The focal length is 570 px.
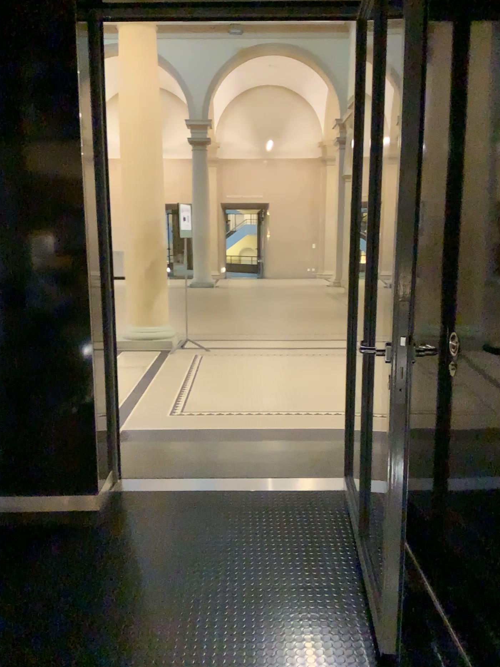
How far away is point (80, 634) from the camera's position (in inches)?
83.6

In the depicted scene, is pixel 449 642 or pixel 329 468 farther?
pixel 329 468

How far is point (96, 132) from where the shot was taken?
2982mm

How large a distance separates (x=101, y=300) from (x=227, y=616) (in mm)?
1747

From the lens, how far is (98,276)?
123 inches

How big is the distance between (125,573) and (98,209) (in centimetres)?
183

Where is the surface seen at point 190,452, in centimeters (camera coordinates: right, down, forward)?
(-40, 79, 375)

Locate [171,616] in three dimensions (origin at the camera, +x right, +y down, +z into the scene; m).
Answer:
(-0.31, 1.10, 2.23)

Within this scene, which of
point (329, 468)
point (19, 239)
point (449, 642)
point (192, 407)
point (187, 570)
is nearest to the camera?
point (449, 642)

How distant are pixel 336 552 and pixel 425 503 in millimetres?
482

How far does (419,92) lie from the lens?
206 centimetres

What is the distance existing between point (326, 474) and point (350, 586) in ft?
3.43

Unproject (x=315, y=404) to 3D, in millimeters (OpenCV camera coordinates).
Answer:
(531, 577, 4604)

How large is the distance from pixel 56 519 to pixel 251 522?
99cm

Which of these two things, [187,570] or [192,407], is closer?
[187,570]

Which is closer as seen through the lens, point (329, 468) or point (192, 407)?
point (329, 468)

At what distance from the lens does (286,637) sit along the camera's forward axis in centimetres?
211

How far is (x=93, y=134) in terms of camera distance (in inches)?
117

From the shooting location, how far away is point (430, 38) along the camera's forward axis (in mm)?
2040

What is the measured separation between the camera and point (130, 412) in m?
4.48

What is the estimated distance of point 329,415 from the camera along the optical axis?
439 cm

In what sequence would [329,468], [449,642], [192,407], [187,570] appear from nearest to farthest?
[449,642], [187,570], [329,468], [192,407]

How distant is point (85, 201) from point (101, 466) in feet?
4.55
